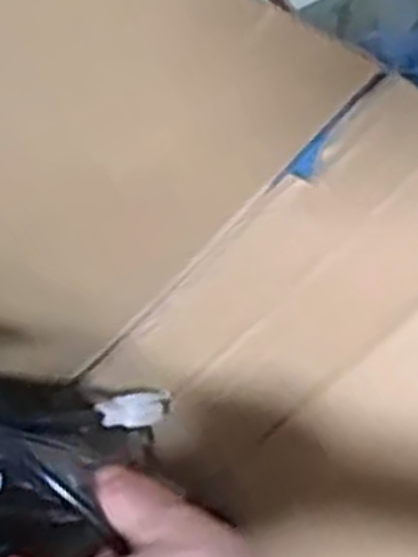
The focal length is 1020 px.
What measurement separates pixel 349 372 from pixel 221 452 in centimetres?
7.2

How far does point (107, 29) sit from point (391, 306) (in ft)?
0.56

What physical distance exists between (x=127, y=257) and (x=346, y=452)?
0.14 metres

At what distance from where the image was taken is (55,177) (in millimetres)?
360

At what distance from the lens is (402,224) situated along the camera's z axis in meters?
0.40

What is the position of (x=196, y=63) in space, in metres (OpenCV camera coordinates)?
(-0.004, -0.071, 0.335)

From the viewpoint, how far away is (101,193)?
37.0 centimetres

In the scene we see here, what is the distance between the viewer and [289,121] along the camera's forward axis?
0.36 metres

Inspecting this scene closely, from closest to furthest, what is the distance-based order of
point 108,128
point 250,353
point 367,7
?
point 108,128, point 250,353, point 367,7

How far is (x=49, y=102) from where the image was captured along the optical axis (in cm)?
33.4

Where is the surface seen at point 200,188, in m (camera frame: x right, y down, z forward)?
(-0.003, -0.033, 0.378)

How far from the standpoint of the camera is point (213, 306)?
42.4 cm

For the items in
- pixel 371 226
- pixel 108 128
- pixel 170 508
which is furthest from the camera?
pixel 371 226

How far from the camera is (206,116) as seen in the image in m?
0.35

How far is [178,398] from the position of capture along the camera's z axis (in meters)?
0.46

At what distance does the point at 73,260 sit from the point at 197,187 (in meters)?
0.06

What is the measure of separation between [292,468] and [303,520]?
0.03 meters

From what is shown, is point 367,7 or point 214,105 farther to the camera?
point 367,7

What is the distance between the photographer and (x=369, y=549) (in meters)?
0.46

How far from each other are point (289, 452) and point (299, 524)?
3.5cm

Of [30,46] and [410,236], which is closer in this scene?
[30,46]

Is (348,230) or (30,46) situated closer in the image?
(30,46)

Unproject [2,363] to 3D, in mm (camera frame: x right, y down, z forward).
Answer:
(-84, 34, 431)
